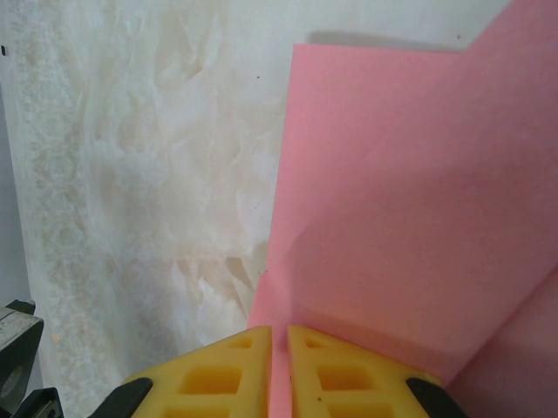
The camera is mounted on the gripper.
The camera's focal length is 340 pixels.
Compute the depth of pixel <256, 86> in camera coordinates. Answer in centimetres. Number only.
9.7
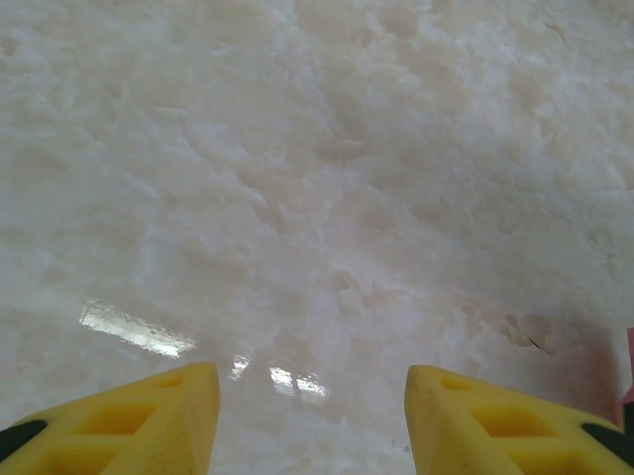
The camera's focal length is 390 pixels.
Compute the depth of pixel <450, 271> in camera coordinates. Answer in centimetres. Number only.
28.4
